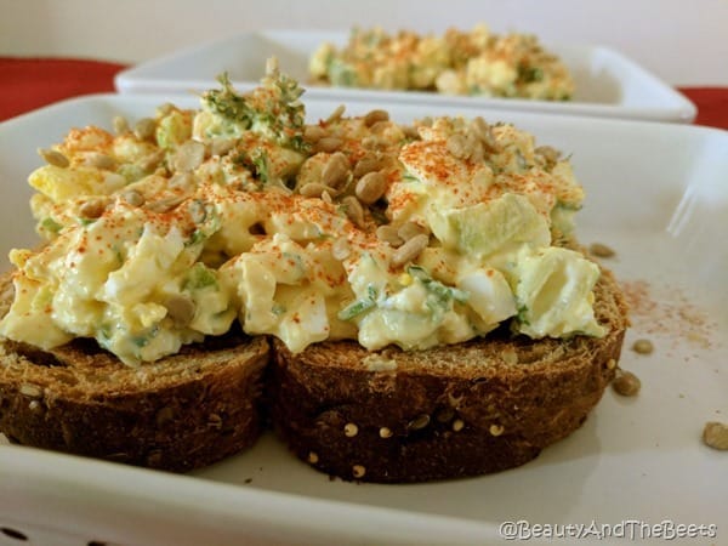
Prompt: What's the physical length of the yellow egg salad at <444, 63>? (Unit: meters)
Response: around 0.099 meters

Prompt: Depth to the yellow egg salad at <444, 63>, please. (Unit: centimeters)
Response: around 43.5 centimeters

